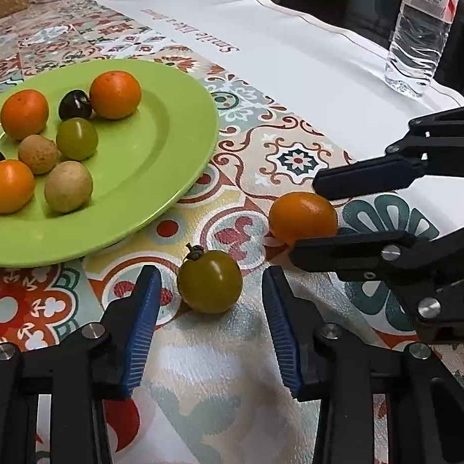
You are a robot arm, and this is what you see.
Operator: If this shot were printed on clear film and looked at from the back, would the green tomato at pixel x=210, y=278 appear on the right or left of the green fruit at pixel x=76, y=135? Format: JSON
Robot: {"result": "left"}
Operator: Someone says the green tomato at pixel x=210, y=278 is nearer to the camera than the green fruit at pixel x=76, y=135. Are they right? Format: JSON
Robot: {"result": "yes"}
Operator: To separate the green fruit at pixel x=76, y=135 from the green tomato at pixel x=210, y=278 by inserting the gripper between them, on which side of the green tomato at pixel x=210, y=278 does it enter in the image, left or right? Format: JSON
Robot: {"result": "left"}
Operator: Picture a shutter sliding down over the image from the top. Which gets covered first: the green fruit at pixel x=76, y=135 or the green tomato at pixel x=210, y=278? Format: JSON
Robot: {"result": "the green fruit"}
